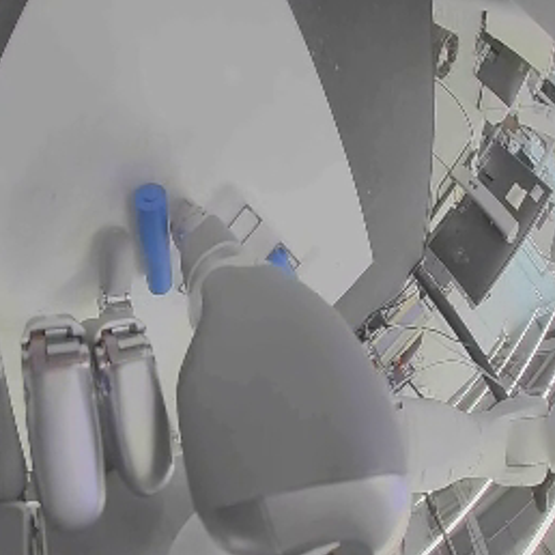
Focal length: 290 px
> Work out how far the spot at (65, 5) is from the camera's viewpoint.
Looking through the camera, the spot at (65, 5) is about 56 mm away.
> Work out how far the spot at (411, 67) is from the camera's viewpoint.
Looking through the camera, the spot at (411, 67) is about 200 mm away.
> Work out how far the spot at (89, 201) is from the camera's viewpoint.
Looking through the camera, the spot at (89, 201) is about 100 mm away.
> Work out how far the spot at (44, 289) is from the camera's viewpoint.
Looking through the camera, the spot at (44, 289) is about 105 mm away.
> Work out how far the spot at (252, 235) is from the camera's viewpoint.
Looking through the camera, the spot at (252, 235) is about 182 mm away.
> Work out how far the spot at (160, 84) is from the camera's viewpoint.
Looking through the camera, the spot at (160, 84) is about 93 mm away.
